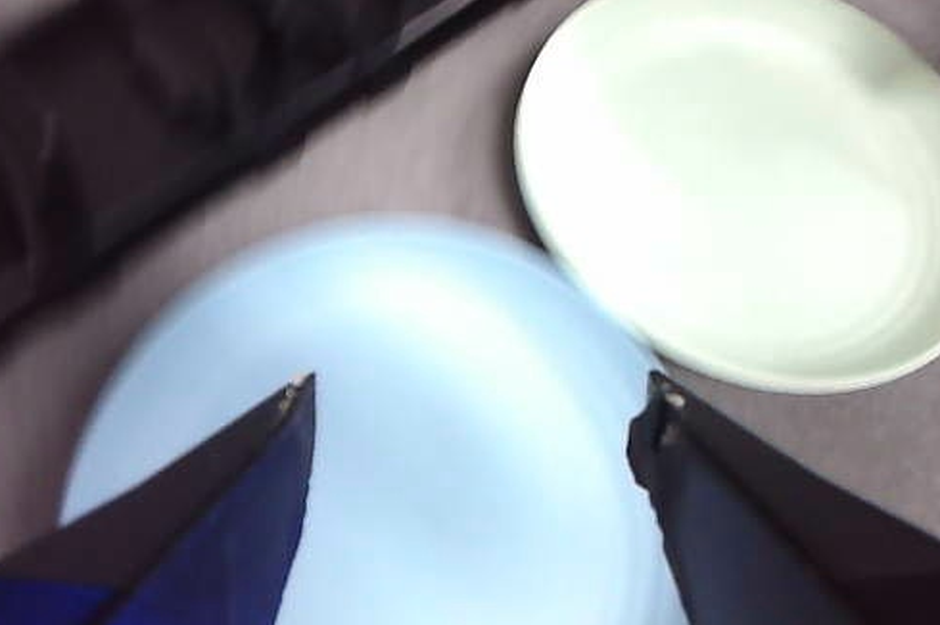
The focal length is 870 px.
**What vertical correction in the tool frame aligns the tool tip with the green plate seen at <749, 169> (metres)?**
down 0.037 m

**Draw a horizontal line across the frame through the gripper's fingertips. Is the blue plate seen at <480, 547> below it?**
yes

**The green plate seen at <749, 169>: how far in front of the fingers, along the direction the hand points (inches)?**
9.8 in

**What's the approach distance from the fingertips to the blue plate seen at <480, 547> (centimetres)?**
12.1 cm

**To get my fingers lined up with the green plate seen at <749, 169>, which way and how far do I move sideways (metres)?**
right 0.116 m

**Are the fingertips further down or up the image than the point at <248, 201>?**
down

